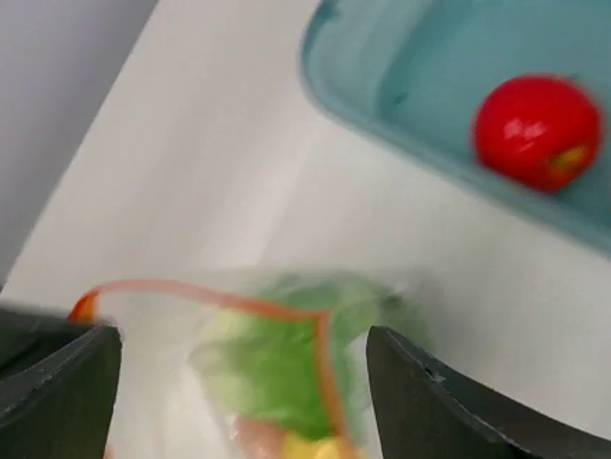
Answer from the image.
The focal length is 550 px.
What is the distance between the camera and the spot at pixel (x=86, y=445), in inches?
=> About 4.3 inches from the camera.
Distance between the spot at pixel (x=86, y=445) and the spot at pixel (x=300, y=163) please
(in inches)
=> Just about 17.0 inches.
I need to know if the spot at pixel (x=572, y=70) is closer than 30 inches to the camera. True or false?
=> true
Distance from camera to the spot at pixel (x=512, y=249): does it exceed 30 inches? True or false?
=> false
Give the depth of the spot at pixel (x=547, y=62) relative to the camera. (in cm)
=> It's 45.0 centimetres away.
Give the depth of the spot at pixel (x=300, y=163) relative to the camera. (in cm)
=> Around 52.6 centimetres.
